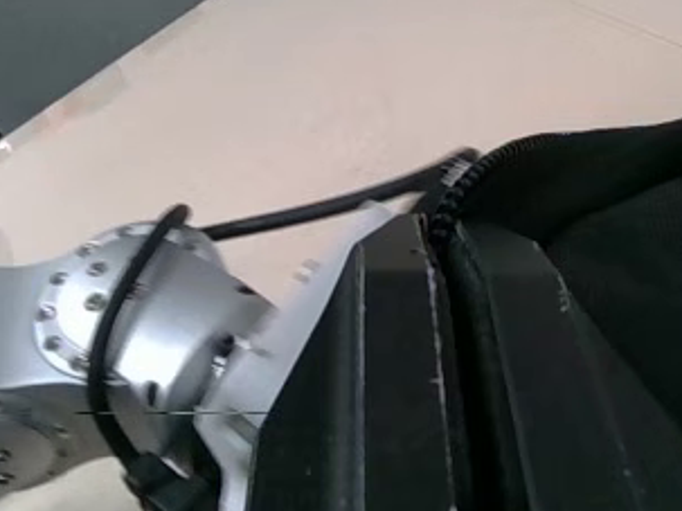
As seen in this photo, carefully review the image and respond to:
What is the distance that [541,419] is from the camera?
0.064m

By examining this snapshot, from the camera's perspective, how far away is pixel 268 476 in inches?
2.58

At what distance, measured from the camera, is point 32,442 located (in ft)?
0.846

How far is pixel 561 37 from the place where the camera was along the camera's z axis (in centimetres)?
45.8

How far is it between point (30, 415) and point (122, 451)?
30mm

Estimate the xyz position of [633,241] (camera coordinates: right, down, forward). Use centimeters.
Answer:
(3.9, -0.2, 11.8)

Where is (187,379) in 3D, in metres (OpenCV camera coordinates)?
(-0.040, 0.032, 0.235)

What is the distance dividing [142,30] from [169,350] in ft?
1.937

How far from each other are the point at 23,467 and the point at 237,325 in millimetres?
80

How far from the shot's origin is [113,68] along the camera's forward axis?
2.347 ft

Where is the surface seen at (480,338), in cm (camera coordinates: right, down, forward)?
(1.1, 0.7, 7.3)

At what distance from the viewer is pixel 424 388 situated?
0.217 ft

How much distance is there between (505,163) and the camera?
0.106 m

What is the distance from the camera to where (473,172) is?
0.330 ft

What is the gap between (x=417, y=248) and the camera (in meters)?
0.082
